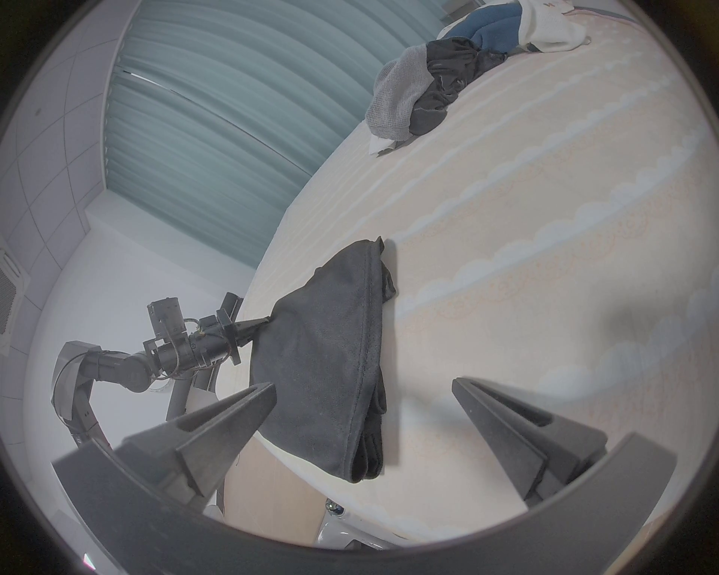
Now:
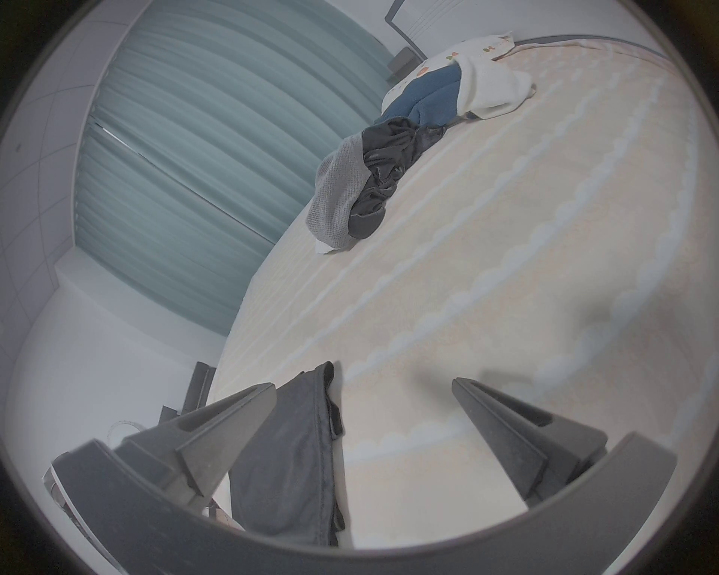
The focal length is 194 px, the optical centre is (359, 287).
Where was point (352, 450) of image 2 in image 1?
[414, 294]
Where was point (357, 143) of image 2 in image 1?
[422, 51]
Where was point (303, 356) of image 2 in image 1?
[353, 236]
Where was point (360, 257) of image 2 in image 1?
[421, 146]
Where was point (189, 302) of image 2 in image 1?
[223, 235]
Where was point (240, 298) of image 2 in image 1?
[274, 231]
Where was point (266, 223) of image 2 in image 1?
[306, 156]
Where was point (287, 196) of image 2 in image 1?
[329, 128]
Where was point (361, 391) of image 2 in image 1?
[427, 236]
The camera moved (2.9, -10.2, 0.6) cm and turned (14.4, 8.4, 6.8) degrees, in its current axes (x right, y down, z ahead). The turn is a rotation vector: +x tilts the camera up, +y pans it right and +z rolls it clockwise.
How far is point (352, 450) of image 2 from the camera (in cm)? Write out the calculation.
Same point in image 1: (414, 294)
Lens distortion: too large to triangulate
Depth ≈ 13.6 cm
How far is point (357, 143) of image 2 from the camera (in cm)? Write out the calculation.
Same point in image 1: (422, 51)
Lens distortion: too large to triangulate
Depth ≈ 28.0 cm
